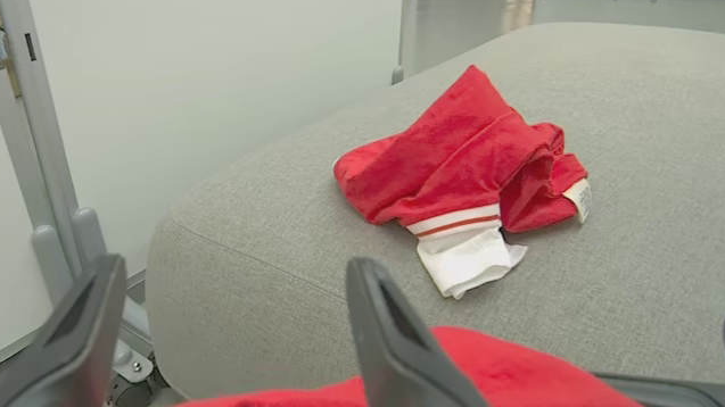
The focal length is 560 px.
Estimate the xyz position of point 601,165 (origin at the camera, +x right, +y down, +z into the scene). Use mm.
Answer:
(225, -35, 613)

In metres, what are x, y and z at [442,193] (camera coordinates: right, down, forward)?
(0.059, -0.007, 0.457)

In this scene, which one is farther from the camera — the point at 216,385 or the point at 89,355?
the point at 216,385

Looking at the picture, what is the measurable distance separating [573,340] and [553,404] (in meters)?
0.281

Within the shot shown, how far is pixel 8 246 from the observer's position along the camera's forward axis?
0.681 m

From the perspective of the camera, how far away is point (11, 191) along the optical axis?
0.671 meters

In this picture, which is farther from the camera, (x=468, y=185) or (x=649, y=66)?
(x=649, y=66)

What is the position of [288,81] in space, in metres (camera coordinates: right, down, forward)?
(-0.144, -0.241, 1.112)

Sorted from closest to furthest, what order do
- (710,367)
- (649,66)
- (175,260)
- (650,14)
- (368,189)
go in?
(710,367) < (368,189) < (175,260) < (649,66) < (650,14)

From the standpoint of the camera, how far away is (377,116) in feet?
2.418

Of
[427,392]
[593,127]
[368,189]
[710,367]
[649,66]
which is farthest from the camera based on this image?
[649,66]

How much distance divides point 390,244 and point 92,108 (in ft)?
1.684

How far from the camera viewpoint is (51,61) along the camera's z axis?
68.1 centimetres

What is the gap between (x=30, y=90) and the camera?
0.664 m

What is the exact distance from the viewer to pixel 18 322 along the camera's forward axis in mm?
717

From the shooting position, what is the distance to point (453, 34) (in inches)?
115.93

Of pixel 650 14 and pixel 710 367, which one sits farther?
pixel 650 14

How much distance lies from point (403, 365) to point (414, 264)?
39.4cm

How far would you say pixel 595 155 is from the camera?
2.075ft

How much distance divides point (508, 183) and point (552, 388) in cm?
30.9

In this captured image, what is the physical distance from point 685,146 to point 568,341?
0.352 m

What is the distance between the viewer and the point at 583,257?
1.547 feet

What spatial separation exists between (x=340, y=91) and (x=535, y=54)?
420 millimetres
